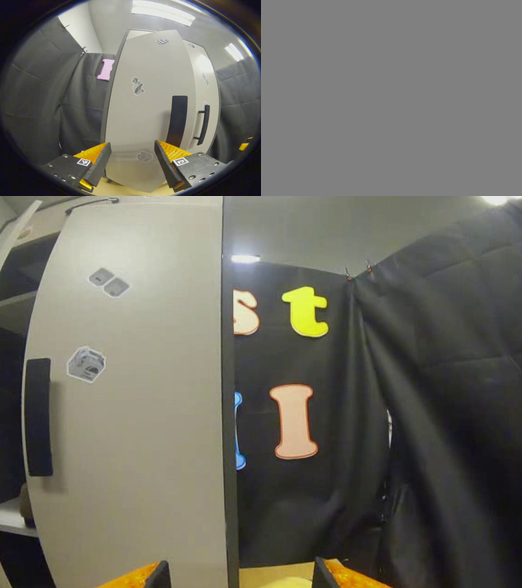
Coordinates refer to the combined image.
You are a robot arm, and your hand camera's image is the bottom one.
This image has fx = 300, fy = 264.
### Which is the more distant of point <422, 271> and point <255, 269>?
(A) point <422, 271>
(B) point <255, 269>
B

### Checking: how far is point <64, 522> from the white shelf near <6, 519>?
(A) 15.5 in
(B) 9.2 in
B

### depth of the white shelf near <6, 519>
(A) 12.7 in
(B) 6.1 in
A

### In the actual world, point <255, 269> is how far from point <88, 564>?
(A) 51.1 in
(B) 102.5 in
A

### Does point <460, 466> fall at a range of less than 10 in from the camera?
(A) Yes
(B) No
B

### Estimate depth: point <88, 564>.
(A) 20.6 in
(B) 10.2 in
B

